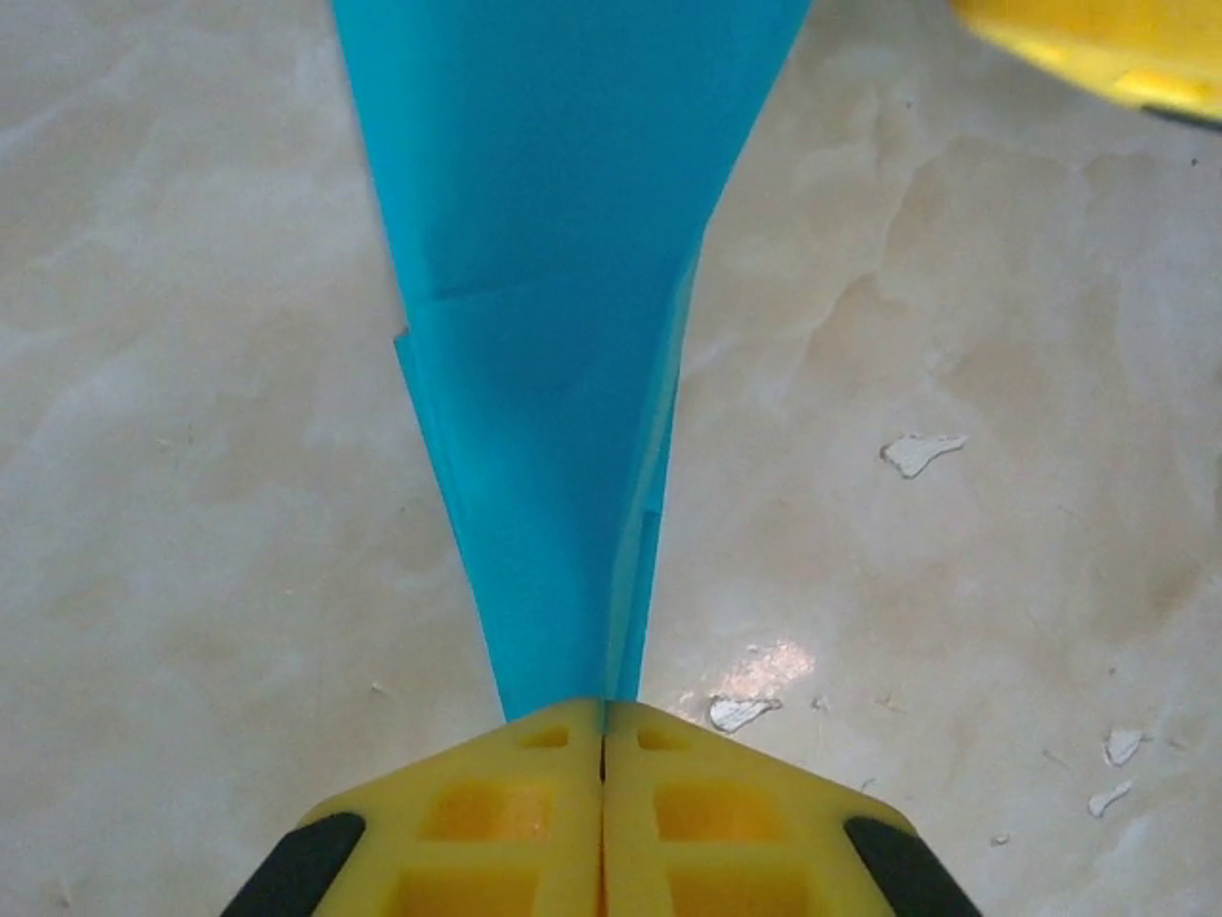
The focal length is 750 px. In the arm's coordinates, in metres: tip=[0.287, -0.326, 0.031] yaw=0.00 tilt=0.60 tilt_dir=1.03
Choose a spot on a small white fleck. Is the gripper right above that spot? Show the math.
Small white fleck: pixel (732, 715)
Where the gripper would land: (568, 707)
Error right in the image ~ 0.026 m
Error up in the image ~ -0.004 m
Image right, in the arm's axes = (cos(yaw), sin(yaw)) = (cos(0.00), sin(0.00)) = (1.000, 0.000)
Image up, in the arm's axes = (-sin(yaw), cos(yaw)) = (0.000, 1.000)
Move = error right * image right + error up * image up = 0.026 * (1.000, 0.000) + (-0.004) * (0.000, 1.000) = (0.026, -0.004) m
Target = tip + move = (0.287, -0.326) + (0.026, -0.004) = (0.313, -0.330) m
Distance to move = sqrt(0.026**2 + (-0.004)**2) = 0.026 m
Lined up (within 0.02 m)? 0.026 >= 0.02, so no
